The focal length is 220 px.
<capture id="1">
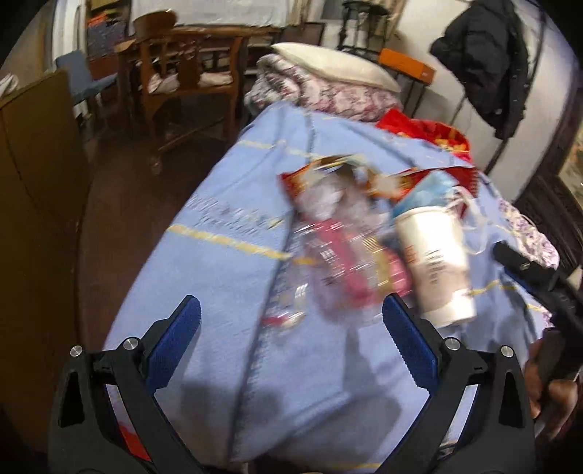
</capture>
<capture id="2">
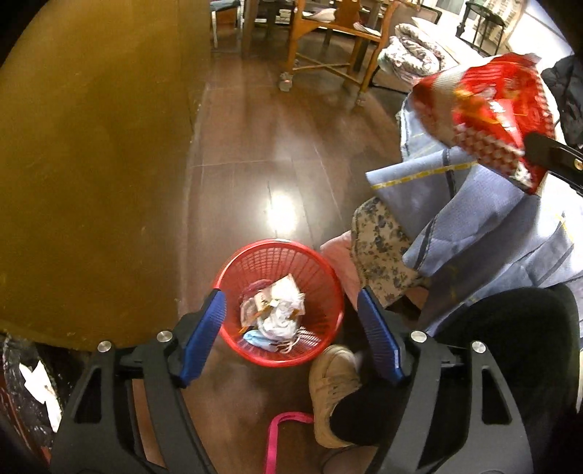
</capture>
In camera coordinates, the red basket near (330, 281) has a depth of 370 millimeters.
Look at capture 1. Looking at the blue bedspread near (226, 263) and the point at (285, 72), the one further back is the point at (285, 72).
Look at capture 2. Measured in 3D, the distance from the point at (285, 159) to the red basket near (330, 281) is 500 millimeters.
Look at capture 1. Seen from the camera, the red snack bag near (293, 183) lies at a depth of 198 millimeters.
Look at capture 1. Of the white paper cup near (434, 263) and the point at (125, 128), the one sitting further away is the point at (125, 128).
